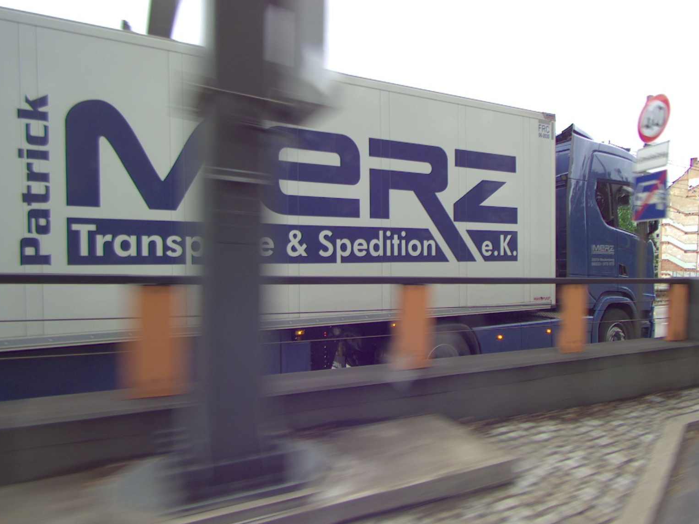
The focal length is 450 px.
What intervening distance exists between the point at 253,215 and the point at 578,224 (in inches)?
258

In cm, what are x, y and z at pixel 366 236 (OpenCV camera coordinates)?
(21, -30, 547)

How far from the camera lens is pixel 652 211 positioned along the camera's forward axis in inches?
220

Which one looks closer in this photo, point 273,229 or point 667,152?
point 273,229

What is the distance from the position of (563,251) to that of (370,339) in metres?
3.69

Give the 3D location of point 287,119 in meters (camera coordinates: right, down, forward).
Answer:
(-0.34, -0.76, 2.52)

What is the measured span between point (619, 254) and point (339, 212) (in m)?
5.53

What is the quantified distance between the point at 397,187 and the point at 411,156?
0.42m

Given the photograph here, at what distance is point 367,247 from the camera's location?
5513 millimetres

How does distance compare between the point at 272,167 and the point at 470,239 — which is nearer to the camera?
the point at 272,167

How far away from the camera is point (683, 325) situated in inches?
218

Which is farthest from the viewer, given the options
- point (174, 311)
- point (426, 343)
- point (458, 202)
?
point (458, 202)

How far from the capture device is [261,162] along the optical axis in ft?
7.47

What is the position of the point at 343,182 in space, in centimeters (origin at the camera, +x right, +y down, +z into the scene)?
(-7, -90, 529)

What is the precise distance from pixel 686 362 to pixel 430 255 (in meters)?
3.33

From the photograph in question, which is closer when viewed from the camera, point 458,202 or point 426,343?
point 426,343

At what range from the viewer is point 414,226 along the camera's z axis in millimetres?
5739

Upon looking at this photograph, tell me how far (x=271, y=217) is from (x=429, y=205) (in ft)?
12.5

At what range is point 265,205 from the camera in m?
2.32

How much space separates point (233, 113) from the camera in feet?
7.43

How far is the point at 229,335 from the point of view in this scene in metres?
4.74

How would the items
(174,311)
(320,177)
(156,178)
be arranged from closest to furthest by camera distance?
(174,311), (156,178), (320,177)

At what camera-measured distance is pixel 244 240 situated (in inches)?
90.1
